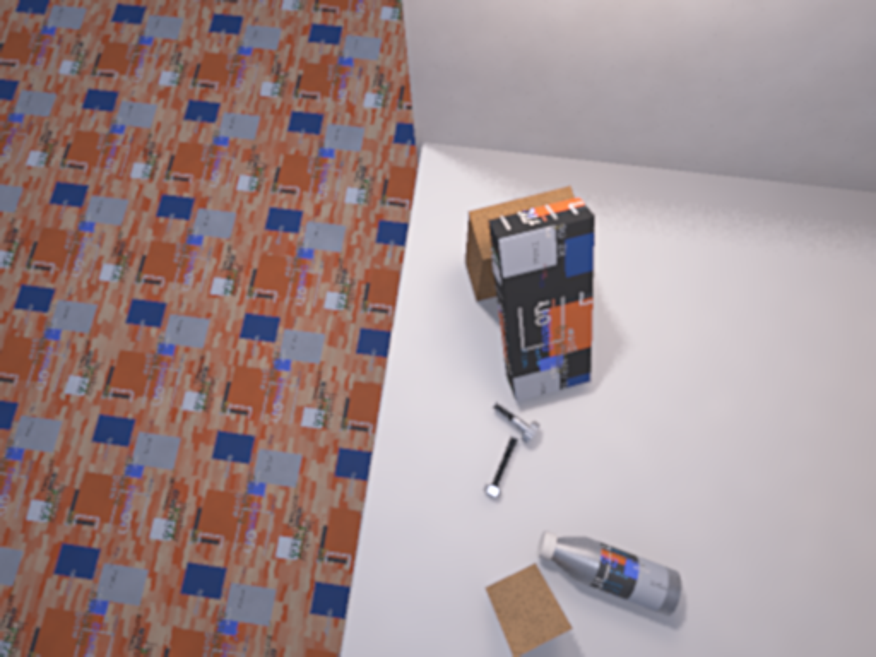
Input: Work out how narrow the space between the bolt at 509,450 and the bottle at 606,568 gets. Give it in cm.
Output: 6 cm
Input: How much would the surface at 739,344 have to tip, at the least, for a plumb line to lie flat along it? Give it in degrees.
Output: 90°
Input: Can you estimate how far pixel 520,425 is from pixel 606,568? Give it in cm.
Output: 18 cm
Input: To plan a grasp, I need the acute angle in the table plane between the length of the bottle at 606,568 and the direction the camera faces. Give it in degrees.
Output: 67°
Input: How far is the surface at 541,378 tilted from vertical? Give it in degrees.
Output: 35°
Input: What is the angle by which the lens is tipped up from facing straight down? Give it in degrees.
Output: 15°
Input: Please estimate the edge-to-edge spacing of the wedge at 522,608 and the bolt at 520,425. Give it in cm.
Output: 14 cm
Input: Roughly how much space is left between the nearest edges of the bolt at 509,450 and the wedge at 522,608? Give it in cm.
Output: 8 cm
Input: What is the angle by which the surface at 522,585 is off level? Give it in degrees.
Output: 59°
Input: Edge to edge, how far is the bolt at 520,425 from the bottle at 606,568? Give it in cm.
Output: 10 cm
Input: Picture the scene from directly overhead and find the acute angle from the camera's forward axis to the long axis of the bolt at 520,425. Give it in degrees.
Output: 49°
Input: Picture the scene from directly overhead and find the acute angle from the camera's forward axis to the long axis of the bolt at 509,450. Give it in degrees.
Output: 28°
